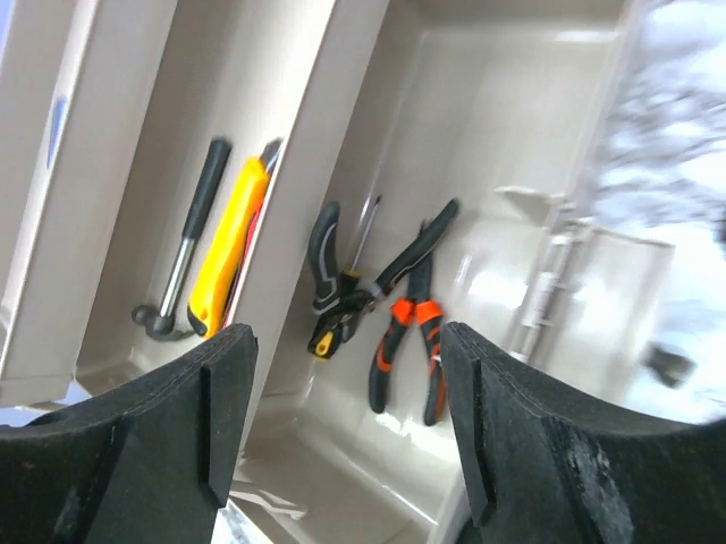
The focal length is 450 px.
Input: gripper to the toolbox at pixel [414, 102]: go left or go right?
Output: right
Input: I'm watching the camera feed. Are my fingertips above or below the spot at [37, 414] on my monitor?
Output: above
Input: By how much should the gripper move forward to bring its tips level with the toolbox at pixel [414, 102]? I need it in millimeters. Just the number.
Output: 291
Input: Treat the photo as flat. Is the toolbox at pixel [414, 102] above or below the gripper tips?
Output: above
